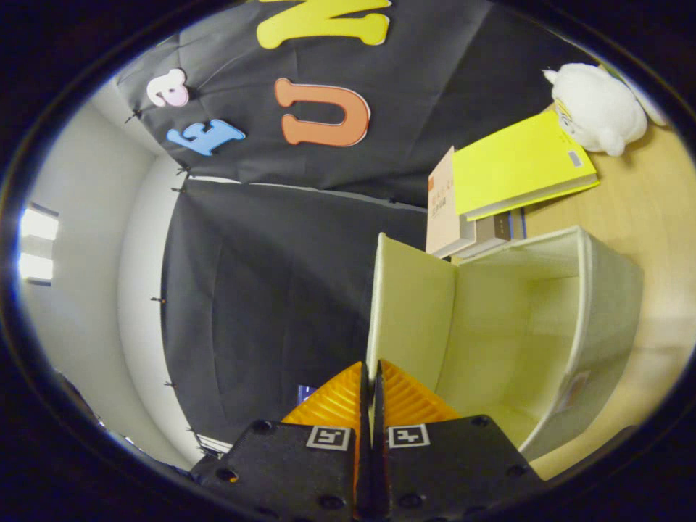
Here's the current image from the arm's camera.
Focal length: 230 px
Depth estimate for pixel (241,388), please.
33.0 in

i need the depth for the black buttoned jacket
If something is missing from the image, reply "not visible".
not visible

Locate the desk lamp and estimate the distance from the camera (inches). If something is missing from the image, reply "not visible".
not visible

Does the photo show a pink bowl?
no

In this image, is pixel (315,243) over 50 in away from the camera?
no

